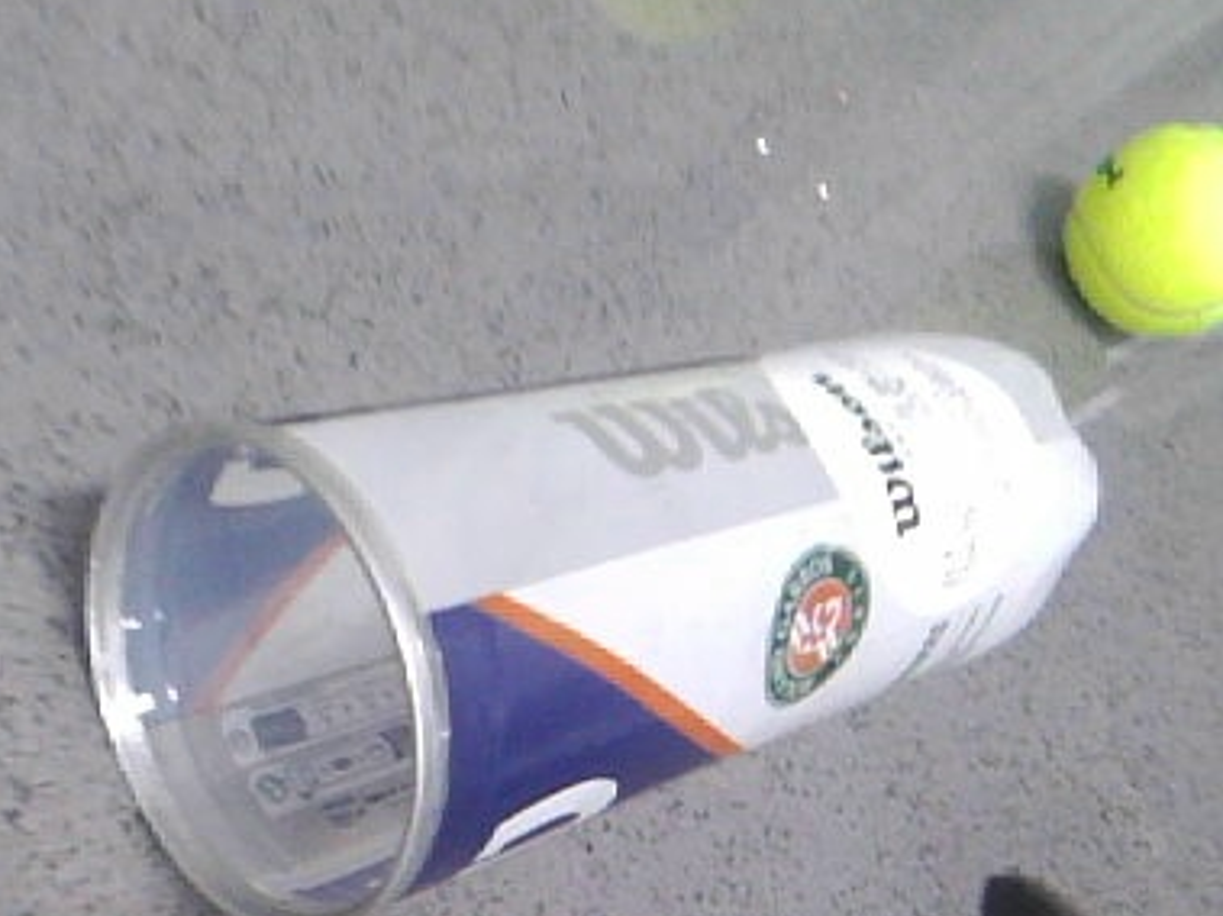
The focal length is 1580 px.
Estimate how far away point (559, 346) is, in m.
0.35
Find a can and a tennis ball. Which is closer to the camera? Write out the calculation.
Can: at (398, 643), depth ≈ 20.1 cm
Tennis ball: at (1172, 233), depth ≈ 48.9 cm
Comparison: 20.1 < 48.9
Answer: can
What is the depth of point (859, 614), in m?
0.27
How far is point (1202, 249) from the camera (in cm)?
49.0
